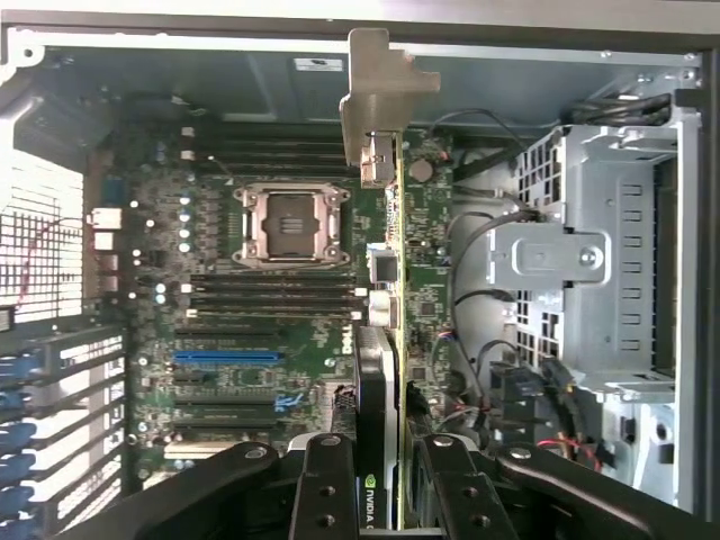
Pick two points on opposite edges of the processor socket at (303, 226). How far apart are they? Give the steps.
Physical span ≈ 8.5 cm
Edges: (243, 226), (340, 226)
Span in pixels = 340 − 243 = 97 px
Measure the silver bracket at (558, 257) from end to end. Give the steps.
Physical span ≈ 8.6 cm
Edges: (488, 257), (604, 257)
Span in pixels = 604 − 488 = 116 px
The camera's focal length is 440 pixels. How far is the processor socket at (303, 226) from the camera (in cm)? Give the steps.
Depth = focal length × physical span ÷ span in pixels = 440 × 8.5 ÷ 97 = 38.6 cm
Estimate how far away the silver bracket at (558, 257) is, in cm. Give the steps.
Depth = focal length × physical span ÷ span in pixels = 440 × 8.6 ÷ 116 = 32.6 cm
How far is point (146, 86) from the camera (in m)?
0.320
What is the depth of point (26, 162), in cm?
28.5
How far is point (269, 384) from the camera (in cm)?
39.3
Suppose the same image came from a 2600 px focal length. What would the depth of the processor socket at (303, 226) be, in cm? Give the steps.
Depth = focal length × physical span ÷ span in pixels = 2600 × 8.5 ÷ 97 = 227.8 cm
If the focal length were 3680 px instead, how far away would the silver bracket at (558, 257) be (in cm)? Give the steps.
Depth = focal length × physical span ÷ span in pixels = 3680 × 8.6 ÷ 116 = 272.8 cm
